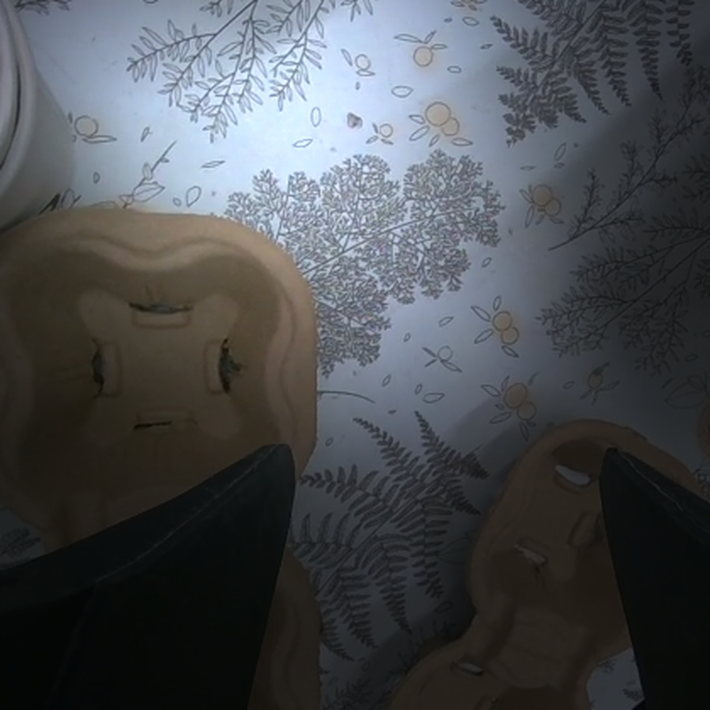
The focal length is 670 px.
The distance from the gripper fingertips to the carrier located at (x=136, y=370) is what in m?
0.154 m
